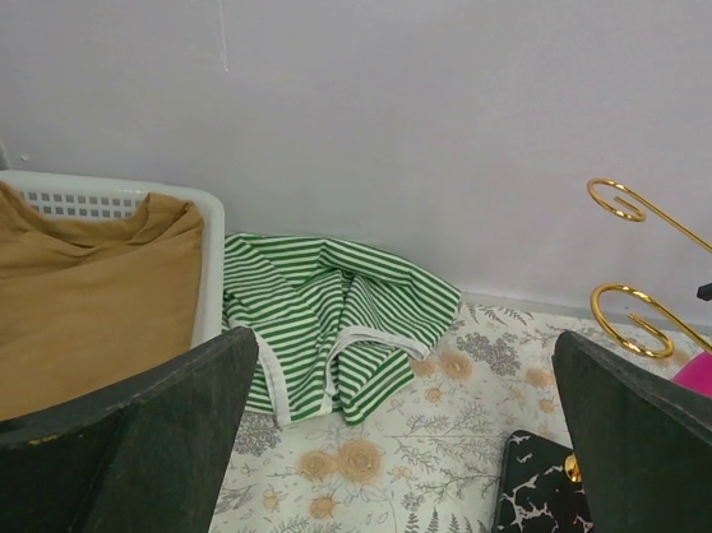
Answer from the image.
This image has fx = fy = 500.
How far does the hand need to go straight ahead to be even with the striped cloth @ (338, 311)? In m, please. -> 0.252 m
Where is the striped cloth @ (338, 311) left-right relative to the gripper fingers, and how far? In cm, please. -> left by 7.8 cm
